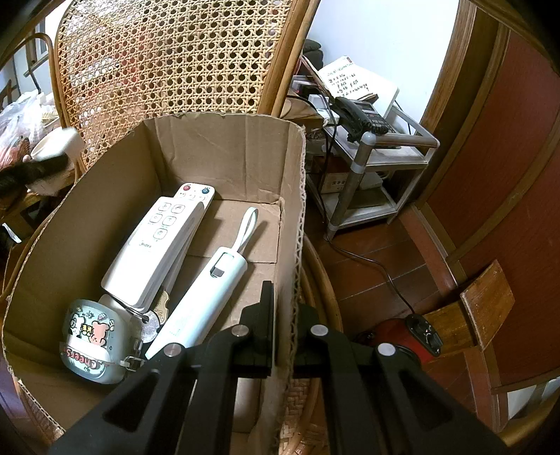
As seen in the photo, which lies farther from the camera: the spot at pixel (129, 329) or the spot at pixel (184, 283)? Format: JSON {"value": "spot at pixel (184, 283)"}
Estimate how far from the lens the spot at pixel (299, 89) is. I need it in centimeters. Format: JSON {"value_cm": 67.4}
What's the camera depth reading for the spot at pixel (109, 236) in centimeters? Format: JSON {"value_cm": 15.1}
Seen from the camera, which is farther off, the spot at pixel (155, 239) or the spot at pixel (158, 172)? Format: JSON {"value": "spot at pixel (158, 172)"}
